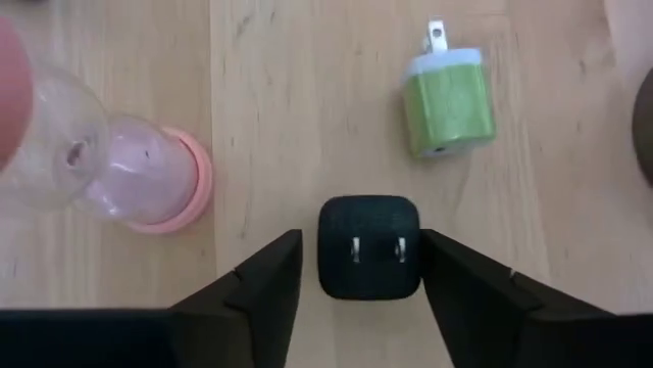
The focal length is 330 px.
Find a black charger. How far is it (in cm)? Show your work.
Location: (368, 247)
Edge pixels: (369, 195), (369, 300)
Apparent span = 300 − 195 = 105 px
Real span ≈ 3.1 cm
Depth = focal length × real span / apparent span = 330 × 3.1 / 105 = 9.7 cm
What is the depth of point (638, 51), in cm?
15.3
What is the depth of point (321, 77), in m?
0.15
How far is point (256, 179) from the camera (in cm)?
13.9
